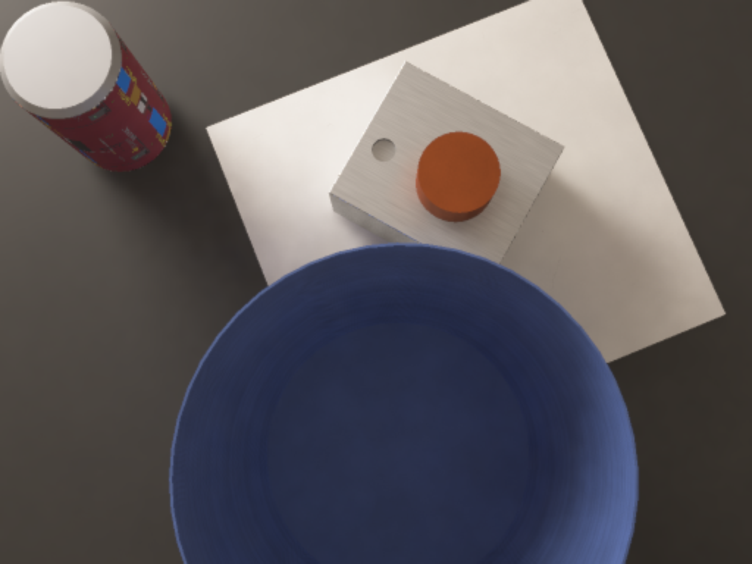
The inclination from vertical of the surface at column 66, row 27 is 90 deg.
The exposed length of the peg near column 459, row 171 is 2.8 centimetres.
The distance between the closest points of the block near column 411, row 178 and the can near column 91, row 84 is 12.0 centimetres.
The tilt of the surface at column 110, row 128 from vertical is 0 deg.
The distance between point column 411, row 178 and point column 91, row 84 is 18.9 centimetres.
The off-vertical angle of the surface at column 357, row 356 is 90 deg.
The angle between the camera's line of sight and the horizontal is 83 deg.
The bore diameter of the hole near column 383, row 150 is 1.5 centimetres.
